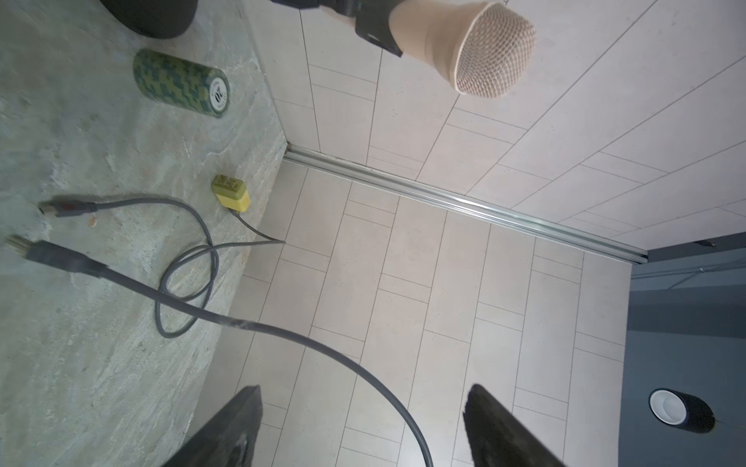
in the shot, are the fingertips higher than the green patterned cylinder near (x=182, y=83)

no

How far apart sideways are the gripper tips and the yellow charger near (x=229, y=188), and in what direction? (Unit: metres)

left 0.187 metres

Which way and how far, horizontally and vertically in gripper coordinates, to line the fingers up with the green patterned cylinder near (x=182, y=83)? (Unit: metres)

left 0.154 metres / up 0.103 metres

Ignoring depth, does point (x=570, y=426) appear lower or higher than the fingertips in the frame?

lower

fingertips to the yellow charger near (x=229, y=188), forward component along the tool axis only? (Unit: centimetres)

29.9 centimetres

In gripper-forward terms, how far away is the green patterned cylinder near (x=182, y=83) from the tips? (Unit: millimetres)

196 millimetres

